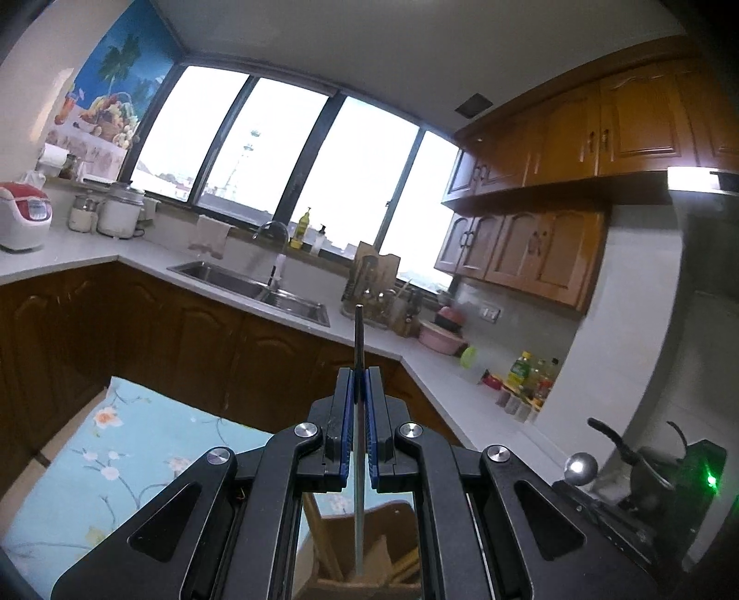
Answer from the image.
Report the depth value at pixel x=502, y=255. (Unit: feet) Leave out the unit.
3.9

From pixel x=162, y=304, how far is pixel x=257, y=294, in feet? Leave out the unit.
1.6

From the camera's point of view, is pixel x=572, y=153 or pixel x=162, y=304 farther away?
pixel x=162, y=304

Find the real distance, not the image one, between pixel x=196, y=91 and pixel x=502, y=255. (Unit: feet) Leave out the unit.
7.5

How much distance separates the camera from pixel x=401, y=337, in feet? Leave out the unit.
5.4

Between pixel x=572, y=153 and pixel x=401, y=337, what's the distance, in feet? Leave out the unit.
4.3

How far back from the lens is pixel x=257, y=294, in feet? Leave out the unit.
4.5

In this picture, how far from the camera is pixel x=196, y=91, in feet? Leave out the unit.
4.6

